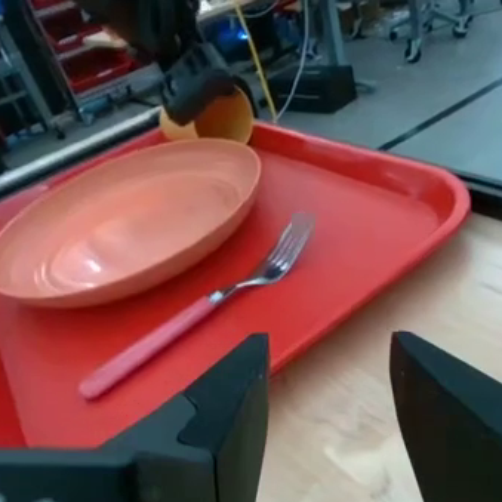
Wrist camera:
How far past the fingertips, in the pointing direction, is the tray at (387, 202)?
Answer:
28.1 centimetres
Can you confirm the jaws are lined up with the fork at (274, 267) to within 3 centimetres? Write 1 for yes and 0 for no.
Answer:
0
Figure out the distance from the fingertips to the pink-red handle.
Answer:
21.5 centimetres
